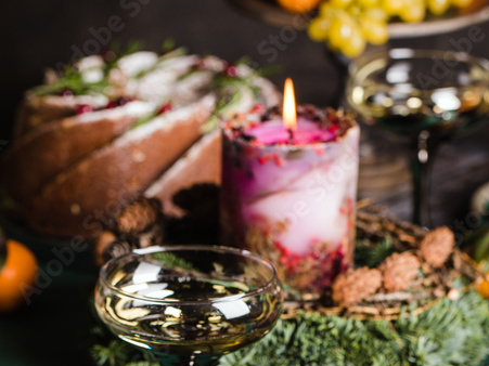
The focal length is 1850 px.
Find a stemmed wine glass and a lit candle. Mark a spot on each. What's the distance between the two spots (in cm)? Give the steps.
Stemmed wine glass: pixel (187, 323), depth ~ 123.2 cm
Lit candle: pixel (292, 190), depth ~ 140.7 cm
Offset across the image ~ 12.8 cm
Depth offset = 140.7 - 123.2 = 17.5 cm
Total distance = sqrt(offset across the image**2 + depth offset**2) = sqrt(12.8**2 + 17.5**2) = 21.7 cm
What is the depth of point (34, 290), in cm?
172.4
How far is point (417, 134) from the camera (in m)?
1.77
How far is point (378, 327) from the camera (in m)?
1.42
